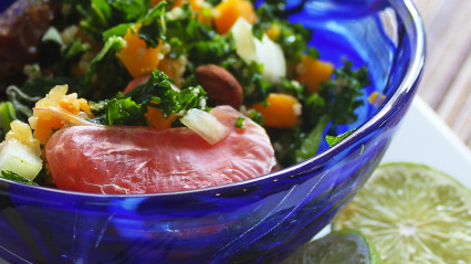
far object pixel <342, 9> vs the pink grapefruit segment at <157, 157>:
pixel <342, 9>
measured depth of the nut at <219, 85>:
321 mm
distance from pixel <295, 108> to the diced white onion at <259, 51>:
24 mm
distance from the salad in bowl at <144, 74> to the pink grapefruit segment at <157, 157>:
42 mm
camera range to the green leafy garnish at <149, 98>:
301 mm
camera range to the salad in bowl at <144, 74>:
322 mm
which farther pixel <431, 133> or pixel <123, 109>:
pixel <431, 133>
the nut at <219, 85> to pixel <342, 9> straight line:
69 mm
